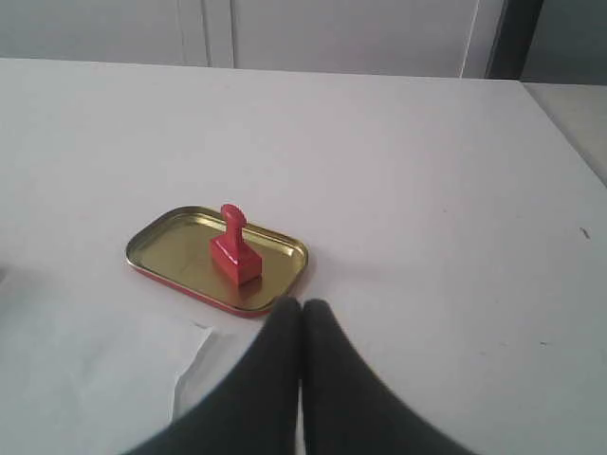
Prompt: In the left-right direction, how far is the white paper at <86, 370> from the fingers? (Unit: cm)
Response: left 12.9 cm

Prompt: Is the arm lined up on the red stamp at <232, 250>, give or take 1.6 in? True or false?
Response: false

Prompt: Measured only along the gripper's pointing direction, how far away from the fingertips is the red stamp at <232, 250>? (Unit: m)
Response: 0.207 m

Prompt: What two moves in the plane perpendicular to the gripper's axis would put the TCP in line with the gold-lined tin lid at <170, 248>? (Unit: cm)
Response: left 10.2 cm, then down 8.9 cm

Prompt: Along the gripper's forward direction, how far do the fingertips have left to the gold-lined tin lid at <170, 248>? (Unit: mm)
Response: 237 mm

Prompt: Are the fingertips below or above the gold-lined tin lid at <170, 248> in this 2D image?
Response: below

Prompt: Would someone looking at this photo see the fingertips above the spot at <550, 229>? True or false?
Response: false

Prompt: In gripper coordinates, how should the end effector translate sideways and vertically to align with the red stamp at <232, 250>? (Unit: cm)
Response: left 4.8 cm, then down 7.6 cm

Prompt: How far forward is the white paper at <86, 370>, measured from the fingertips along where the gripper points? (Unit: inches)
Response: 5.3 in

